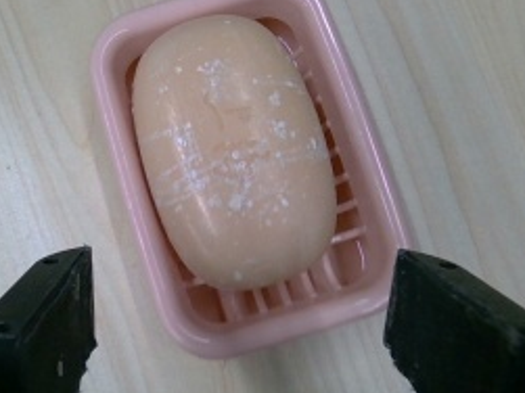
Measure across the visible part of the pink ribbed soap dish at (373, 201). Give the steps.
True size ≈ 8.6 cm
Opposite edges: (123, 202), (373, 125)
Size in pixels = √((373 - 123)² + (202 - 125)²) = 262 px
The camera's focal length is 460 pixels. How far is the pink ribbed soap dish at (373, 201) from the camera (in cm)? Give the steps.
Distance = focal length × true size / size in pixels = 460 × 8.6 / 262 = 15.1 cm
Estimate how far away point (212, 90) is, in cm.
14.2
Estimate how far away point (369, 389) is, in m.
0.171
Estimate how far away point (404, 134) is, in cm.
18.1
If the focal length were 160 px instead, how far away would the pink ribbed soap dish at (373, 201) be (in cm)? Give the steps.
Distance = focal length × true size / size in pixels = 160 × 8.6 / 262 = 5.3 cm
